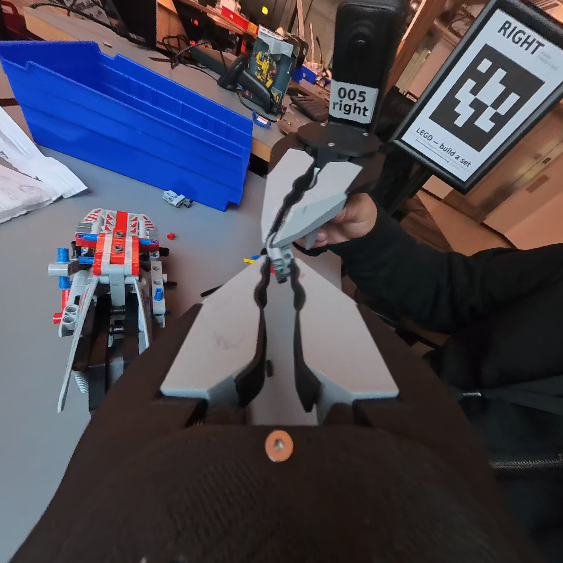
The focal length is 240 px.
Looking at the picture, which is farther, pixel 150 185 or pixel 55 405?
pixel 150 185

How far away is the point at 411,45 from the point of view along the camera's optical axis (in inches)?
105.45

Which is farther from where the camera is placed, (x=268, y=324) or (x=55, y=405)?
(x=268, y=324)

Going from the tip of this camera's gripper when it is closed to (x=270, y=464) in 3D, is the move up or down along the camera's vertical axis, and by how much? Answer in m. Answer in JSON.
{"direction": "down", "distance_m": 0.052}

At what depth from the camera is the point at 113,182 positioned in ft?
1.115

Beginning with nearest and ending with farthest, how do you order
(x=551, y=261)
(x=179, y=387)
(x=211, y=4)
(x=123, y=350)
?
(x=179, y=387) < (x=123, y=350) < (x=551, y=261) < (x=211, y=4)

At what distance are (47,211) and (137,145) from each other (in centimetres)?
13.9

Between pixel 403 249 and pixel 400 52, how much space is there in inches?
145.85

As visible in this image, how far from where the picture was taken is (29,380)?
16.7 centimetres

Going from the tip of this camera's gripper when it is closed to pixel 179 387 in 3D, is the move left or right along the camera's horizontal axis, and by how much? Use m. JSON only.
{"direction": "left", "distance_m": 0.028}

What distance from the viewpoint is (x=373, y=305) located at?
0.471 meters

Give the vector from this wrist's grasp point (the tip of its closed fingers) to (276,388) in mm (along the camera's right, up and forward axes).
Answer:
(-5, -123, 86)

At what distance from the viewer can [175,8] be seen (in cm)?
247.7

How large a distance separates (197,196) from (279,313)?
23.6 centimetres

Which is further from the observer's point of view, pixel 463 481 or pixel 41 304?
pixel 41 304

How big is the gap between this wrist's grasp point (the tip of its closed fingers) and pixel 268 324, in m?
0.151

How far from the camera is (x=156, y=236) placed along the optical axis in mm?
216

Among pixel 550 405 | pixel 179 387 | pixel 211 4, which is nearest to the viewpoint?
pixel 179 387

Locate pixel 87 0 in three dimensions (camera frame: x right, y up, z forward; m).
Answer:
(-0.595, 0.864, 0.726)

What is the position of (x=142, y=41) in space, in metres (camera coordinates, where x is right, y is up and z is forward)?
(-0.360, 0.619, 0.610)

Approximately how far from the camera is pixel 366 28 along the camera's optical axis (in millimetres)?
155

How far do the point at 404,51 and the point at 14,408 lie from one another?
4.036 meters

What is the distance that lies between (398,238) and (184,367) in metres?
0.325

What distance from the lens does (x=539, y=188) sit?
4160 mm

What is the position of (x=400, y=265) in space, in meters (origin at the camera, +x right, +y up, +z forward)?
(0.171, 0.023, 0.340)

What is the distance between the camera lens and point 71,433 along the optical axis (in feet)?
0.520

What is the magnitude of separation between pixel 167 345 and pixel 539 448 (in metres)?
0.313
